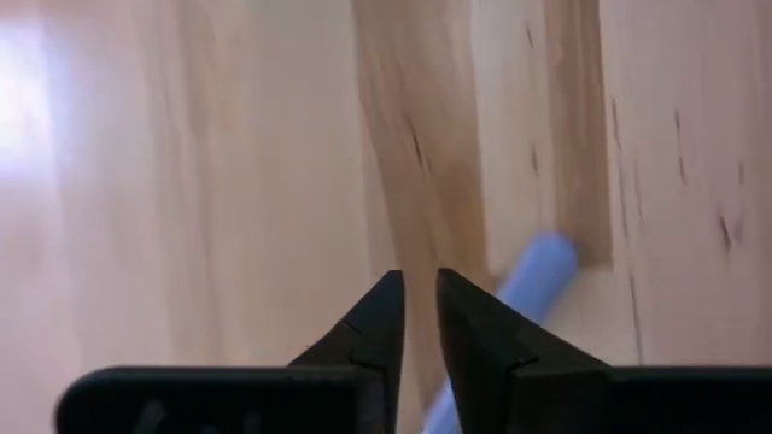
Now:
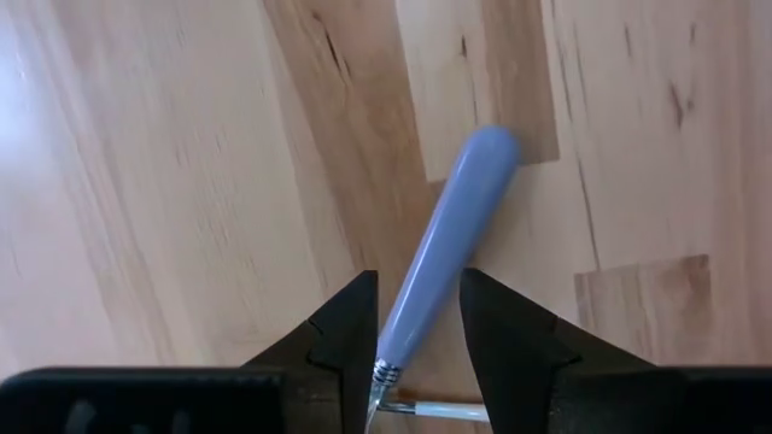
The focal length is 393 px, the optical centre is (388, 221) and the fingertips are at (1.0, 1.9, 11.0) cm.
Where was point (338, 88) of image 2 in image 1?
[417, 180]
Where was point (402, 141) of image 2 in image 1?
[469, 235]
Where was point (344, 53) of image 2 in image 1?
[427, 153]
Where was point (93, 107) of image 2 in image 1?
[199, 167]
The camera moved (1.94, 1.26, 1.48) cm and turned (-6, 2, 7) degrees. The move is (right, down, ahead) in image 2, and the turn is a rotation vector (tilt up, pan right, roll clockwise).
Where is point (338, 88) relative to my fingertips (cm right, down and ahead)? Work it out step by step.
Match in image 1: (417, 180)
Lens distortion: small
With the camera's turn undone = (417, 180) rotated by (6, -2, -7) degrees = (396, 136)
Shift in x = 396 - 338 = 58 px
Pixels from centre = 396 - 388 = 8 px
Depth = (focal length · move right - pixels from centre · move ahead) / shift = (393 · 1.94 - 8 · 1.48) / 58 = (762.42 - 11.84) / 58 = 750.58 / 58 = 12.9 cm
Right of the camera = (x - centre x) · depth / focal length = (338 - 388) · 12.9 / 393 = -1.6 cm
Down from the camera = (y - centre y) · depth / focal length = (88 - 221) · 12.9 / 393 = -4.4 cm
Offset = (right, down, depth) - fingertips = (-1.6, -4.4, 12.9) - (1.0, 1.9, 11.0) = (-2.6, -6.3, 1.9) cm
Between the fingers? no
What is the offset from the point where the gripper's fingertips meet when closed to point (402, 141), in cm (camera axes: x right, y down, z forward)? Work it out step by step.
Match in image 1: (469, 235)
Lens distortion: small
With the camera's turn undone = (469, 235) rotated by (6, -2, -7) degrees = (454, 185)
Shift in x = 454 - 402 = 52 px
Pixels from centre = 454 - 388 = 66 px
Depth = (focal length · move right - pixels from centre · move ahead) / shift = (393 · 1.94 - 66 · 1.48) / 52 = (762.42 - 97.68) / 52 = 664.74 / 52 = 12.8 cm
Right of the camera = (x - centre x) · depth / focal length = (402 - 388) · 12.8 / 393 = 0.5 cm
Down from the camera = (y - centre y) · depth / focal length = (141 - 221) · 12.8 / 393 = -2.6 cm
Offset = (right, down, depth) - fingertips = (0.5, -2.6, 12.8) - (1.0, 1.9, 11.0) = (-0.5, -4.5, 1.8) cm
Between the fingers? no
